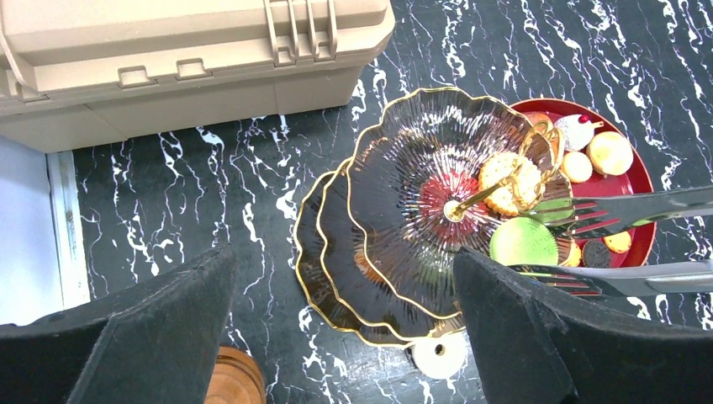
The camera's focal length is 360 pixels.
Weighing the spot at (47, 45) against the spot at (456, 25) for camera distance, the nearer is the spot at (47, 45).
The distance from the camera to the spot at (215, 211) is 482 millimeters.
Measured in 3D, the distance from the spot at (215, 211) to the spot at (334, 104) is 220 millimeters.
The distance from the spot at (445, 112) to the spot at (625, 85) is 544 millimeters.
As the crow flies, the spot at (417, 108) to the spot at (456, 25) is 420 millimeters.
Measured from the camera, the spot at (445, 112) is 265 millimeters away.
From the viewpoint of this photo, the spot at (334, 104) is 518 millimeters away.
